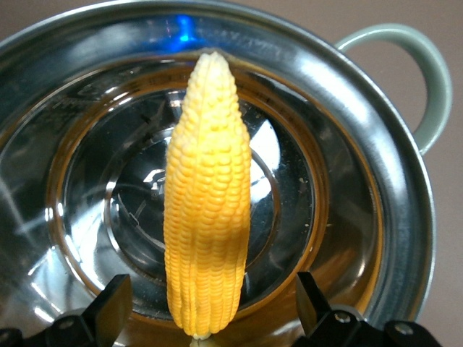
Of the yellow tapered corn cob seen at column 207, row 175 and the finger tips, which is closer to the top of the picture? the yellow tapered corn cob seen at column 207, row 175
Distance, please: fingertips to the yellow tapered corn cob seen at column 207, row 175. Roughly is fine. 3 inches
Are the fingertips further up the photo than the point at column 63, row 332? yes
